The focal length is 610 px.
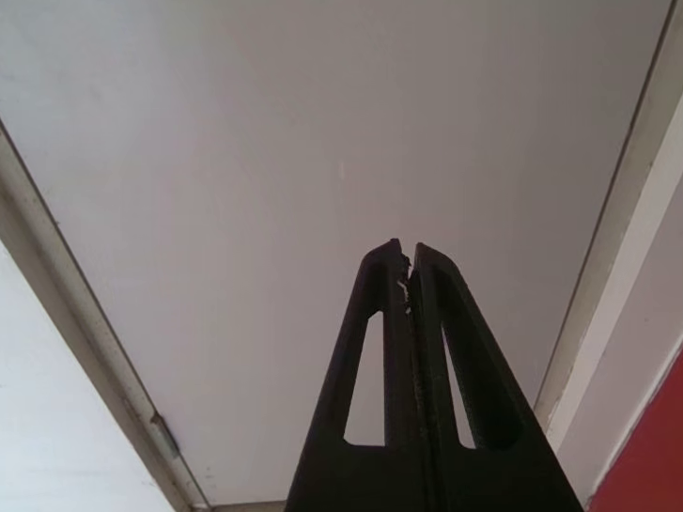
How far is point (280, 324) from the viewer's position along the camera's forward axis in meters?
0.676

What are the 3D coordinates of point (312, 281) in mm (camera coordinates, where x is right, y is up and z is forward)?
(-29, -26, 629)

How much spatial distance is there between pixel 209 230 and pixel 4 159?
6.97 inches

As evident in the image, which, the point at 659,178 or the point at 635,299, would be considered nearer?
the point at 659,178

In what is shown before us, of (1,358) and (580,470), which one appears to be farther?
(580,470)

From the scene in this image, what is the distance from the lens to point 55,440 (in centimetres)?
77.0

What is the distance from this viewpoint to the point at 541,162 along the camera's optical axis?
1.769 ft

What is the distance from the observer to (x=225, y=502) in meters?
1.002

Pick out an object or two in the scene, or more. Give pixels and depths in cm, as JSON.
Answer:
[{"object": "white door", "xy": [314, 115], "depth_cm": 49.4}]

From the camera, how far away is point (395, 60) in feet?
1.524

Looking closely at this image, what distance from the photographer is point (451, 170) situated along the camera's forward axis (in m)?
0.540

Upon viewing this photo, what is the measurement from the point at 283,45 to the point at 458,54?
0.131 m

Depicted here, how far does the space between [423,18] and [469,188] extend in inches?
6.50

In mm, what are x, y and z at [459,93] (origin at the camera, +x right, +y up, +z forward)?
(94, 128, 488)

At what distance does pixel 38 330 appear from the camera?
0.619m

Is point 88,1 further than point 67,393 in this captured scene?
No

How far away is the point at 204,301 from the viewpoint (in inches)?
25.24

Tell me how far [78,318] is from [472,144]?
440 mm
